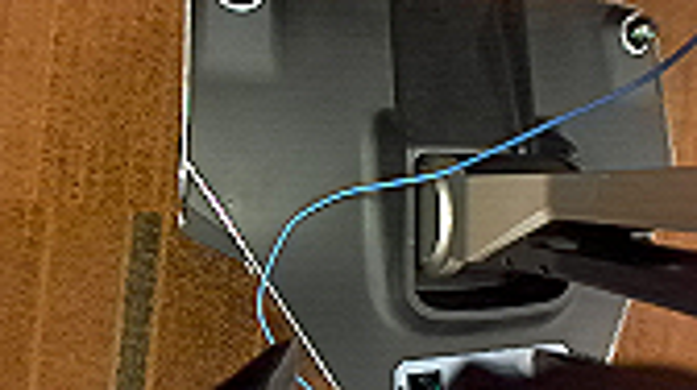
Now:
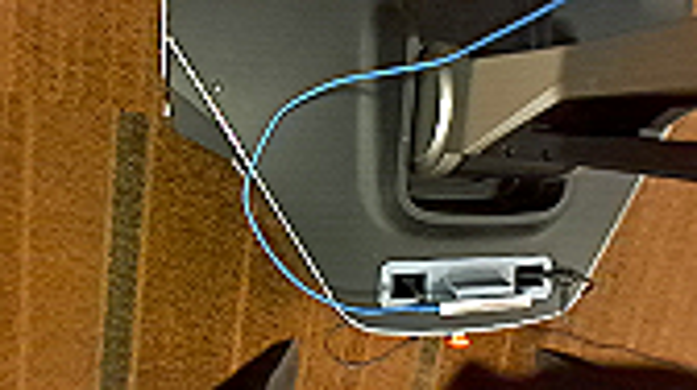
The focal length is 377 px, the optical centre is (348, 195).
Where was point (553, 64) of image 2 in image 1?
[541, 189]
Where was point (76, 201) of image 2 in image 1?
[89, 301]
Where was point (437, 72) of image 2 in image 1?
[436, 183]
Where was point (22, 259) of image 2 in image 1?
[31, 366]
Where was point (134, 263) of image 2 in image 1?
[143, 363]
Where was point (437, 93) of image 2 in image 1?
[437, 201]
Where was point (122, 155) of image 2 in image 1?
[136, 255]
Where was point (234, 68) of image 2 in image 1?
[246, 185]
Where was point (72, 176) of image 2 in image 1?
[87, 277]
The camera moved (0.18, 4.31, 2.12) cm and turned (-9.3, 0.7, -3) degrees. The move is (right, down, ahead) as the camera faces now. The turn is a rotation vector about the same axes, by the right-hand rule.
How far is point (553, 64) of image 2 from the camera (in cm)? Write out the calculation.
In image 1: (541, 189)
Lens distortion: small
With the camera's turn undone = (541, 189) rotated by (9.3, -0.7, 3) degrees = (539, 138)
Parallax in y = 138 - 64 = 74 px
Pixels from centre = 138 - 195 = -57 px
Depth = (focal length * move down - pixels from centre * move ahead) / parallax = (377 * 4.31 - (-57) * 2.12) / 74 = (1624.87 - (-120.84)) / 74 = 1745.71 / 74 = 23.6 cm
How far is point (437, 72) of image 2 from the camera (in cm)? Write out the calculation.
In image 1: (436, 183)
Lens distortion: small
With the camera's turn undone = (436, 183) rotated by (9.3, -0.7, 3) degrees = (435, 126)
Parallax in y = 126 - 72 = 54 px
Pixels from centre = 126 - 195 = -69 px
Depth = (focal length * move down - pixels from centre * move ahead) / parallax = (377 * 4.31 - (-69) * 2.12) / 54 = (1624.87 - (-146.28)) / 54 = 1771.15 / 54 = 32.8 cm
